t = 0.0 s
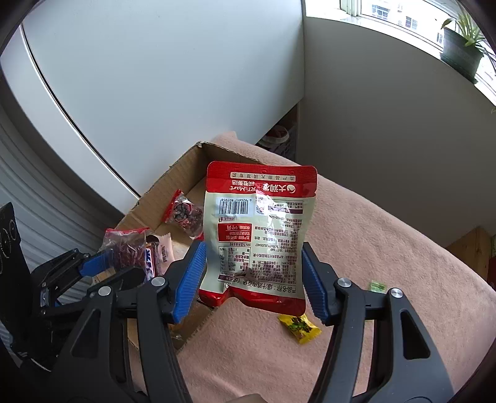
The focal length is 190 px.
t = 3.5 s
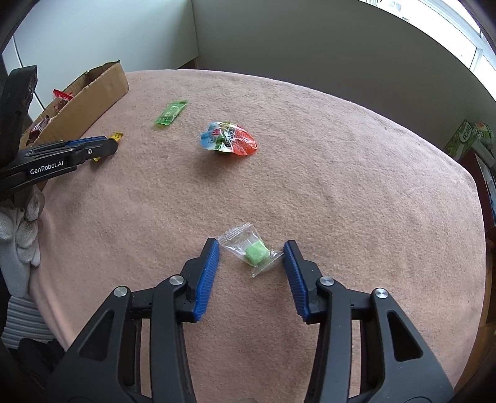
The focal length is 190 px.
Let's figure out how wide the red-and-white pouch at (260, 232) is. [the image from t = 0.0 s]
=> Maybe 2.5in.
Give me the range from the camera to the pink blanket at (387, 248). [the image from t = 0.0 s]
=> About 7.9in.
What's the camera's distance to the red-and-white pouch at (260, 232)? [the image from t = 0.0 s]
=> It's 4.4in away.
